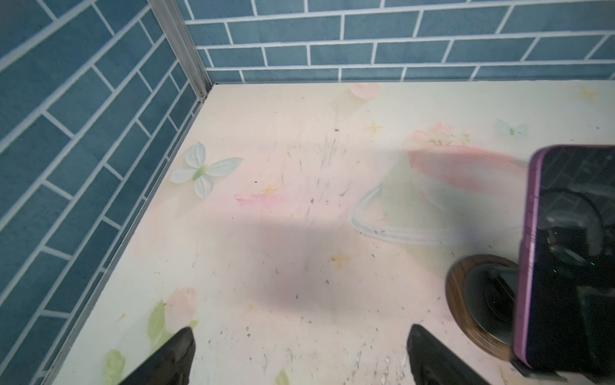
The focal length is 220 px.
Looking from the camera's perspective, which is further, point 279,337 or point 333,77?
point 333,77

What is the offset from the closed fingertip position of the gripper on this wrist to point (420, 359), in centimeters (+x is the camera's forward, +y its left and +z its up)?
(-1.2, -4.7, -0.2)

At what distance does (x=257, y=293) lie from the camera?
0.253 metres

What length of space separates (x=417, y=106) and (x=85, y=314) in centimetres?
60.2

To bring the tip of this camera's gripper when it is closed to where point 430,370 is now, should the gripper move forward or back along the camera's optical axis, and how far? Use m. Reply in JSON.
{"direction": "back", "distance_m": 0.018}

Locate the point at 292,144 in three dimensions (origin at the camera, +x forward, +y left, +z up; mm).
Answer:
(362, 11, 103)

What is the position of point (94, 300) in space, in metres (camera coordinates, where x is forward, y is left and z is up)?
(0.322, 0.307, -0.124)

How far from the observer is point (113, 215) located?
0.346 metres

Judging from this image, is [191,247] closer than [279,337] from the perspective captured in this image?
No

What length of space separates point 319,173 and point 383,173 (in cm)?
9.2

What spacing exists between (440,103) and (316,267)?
33.8 cm

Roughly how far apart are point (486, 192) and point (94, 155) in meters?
0.539

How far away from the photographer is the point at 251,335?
0.232m

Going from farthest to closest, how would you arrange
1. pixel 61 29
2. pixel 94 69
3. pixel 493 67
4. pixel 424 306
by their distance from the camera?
pixel 493 67
pixel 94 69
pixel 61 29
pixel 424 306

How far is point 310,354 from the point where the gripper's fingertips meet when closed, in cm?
15.0

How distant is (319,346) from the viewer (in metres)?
0.219

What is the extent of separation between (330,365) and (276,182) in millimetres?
224

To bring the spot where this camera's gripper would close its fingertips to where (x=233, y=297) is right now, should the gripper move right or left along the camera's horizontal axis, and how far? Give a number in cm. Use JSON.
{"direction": "left", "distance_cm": 7.6}

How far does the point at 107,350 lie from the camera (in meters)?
0.242

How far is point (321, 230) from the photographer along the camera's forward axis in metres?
0.281

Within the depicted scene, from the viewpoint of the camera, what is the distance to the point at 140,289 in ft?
0.893

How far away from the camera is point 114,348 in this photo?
24.2cm

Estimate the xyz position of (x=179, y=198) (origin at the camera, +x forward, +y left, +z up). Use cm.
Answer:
(33.5, 18.5, 1.7)

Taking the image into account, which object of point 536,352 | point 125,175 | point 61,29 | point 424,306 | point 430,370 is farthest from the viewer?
point 125,175

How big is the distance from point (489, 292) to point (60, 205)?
505 millimetres

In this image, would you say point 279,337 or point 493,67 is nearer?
point 279,337

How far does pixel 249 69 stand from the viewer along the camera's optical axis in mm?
479
